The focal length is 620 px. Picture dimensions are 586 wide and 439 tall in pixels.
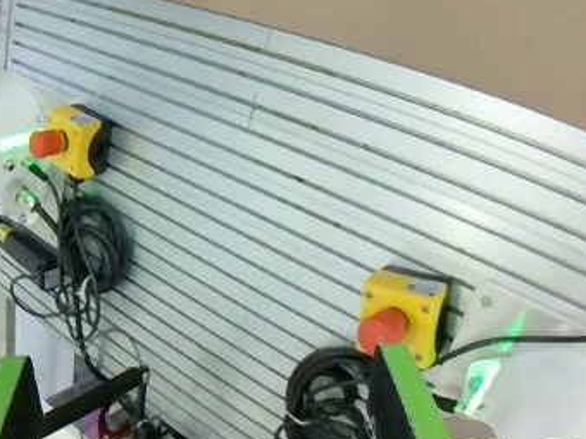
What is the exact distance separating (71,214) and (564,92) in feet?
2.253

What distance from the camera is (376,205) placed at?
63.1cm

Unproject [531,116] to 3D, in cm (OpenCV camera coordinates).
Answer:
(21.5, -8.8, 52.7)

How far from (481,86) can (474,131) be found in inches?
5.96

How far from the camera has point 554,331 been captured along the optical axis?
1.817 ft

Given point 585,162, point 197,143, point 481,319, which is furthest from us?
point 197,143

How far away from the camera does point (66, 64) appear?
0.828 meters

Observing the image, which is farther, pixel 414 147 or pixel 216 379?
pixel 216 379

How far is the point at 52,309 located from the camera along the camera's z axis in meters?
0.966

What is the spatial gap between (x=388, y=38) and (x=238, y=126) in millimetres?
291

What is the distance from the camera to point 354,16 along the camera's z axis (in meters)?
0.447

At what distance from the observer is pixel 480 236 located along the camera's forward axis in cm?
58.0

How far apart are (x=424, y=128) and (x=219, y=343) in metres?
0.391

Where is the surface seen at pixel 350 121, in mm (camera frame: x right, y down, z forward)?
(59, -98, 624)

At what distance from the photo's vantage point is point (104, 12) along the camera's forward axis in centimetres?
76.7

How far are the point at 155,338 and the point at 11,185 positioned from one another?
12.19 inches

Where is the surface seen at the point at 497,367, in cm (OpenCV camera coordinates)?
(19.4, 13.8, 55.8)

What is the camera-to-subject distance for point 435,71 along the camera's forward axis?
16.82 inches

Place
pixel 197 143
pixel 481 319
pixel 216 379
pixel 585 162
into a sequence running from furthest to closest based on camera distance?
pixel 216 379
pixel 197 143
pixel 481 319
pixel 585 162

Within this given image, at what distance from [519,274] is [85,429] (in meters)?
0.680

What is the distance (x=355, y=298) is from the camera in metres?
0.669

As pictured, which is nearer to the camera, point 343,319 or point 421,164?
point 421,164

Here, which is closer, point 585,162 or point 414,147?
point 585,162
